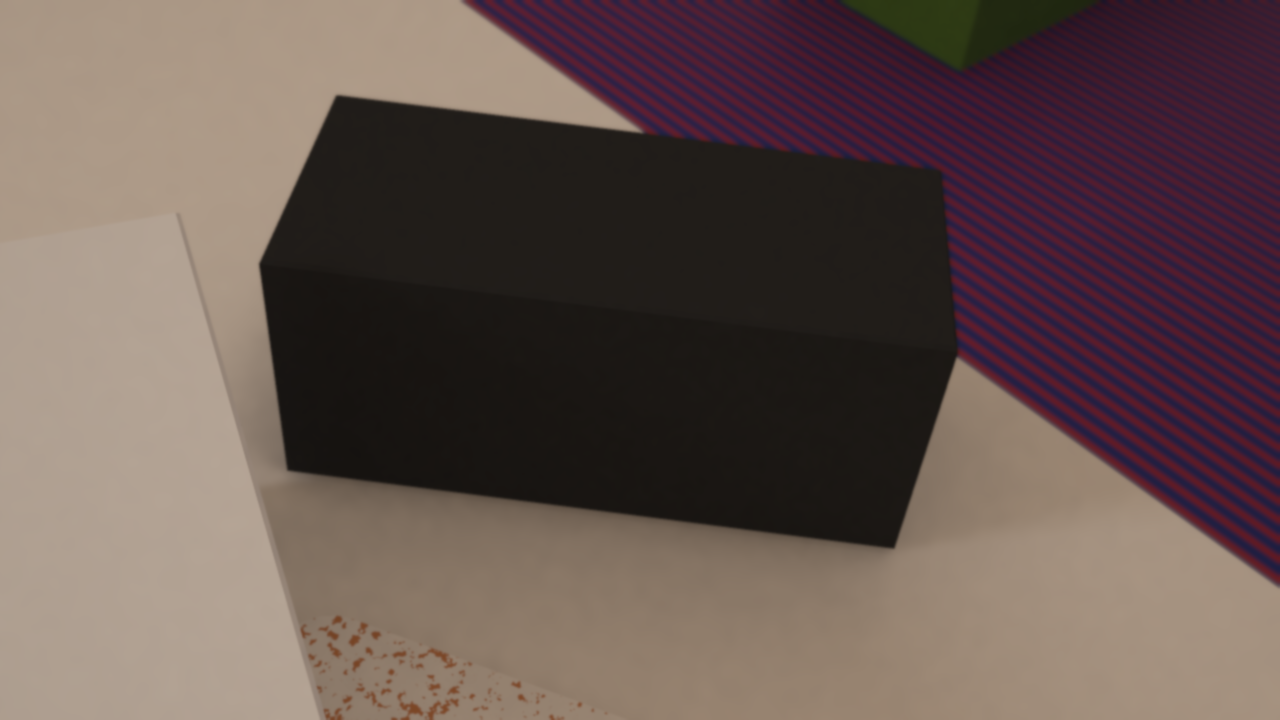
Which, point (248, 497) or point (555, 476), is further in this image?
point (555, 476)

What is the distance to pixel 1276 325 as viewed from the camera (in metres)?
1.397

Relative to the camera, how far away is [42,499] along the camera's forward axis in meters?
0.207

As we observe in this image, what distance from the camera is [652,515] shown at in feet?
1.024

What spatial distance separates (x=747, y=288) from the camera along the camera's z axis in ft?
0.911

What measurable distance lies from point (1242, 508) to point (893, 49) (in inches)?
28.80

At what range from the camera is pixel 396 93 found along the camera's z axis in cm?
42.3

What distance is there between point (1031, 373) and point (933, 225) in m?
1.066

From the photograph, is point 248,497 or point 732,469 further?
point 732,469

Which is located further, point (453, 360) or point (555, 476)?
point (555, 476)

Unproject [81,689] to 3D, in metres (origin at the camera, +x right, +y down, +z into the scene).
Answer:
(-0.072, 0.043, 0.185)

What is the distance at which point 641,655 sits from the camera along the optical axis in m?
0.288

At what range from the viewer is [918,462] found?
29.2cm

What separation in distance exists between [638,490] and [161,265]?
4.40 inches

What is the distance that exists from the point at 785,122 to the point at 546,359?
1.337 meters

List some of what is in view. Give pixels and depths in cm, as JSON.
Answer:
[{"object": "box", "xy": [611, 320], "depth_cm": 27.4}]

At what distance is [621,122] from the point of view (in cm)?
42.1

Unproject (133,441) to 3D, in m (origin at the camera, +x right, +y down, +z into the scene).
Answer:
(-0.077, 0.012, 0.216)
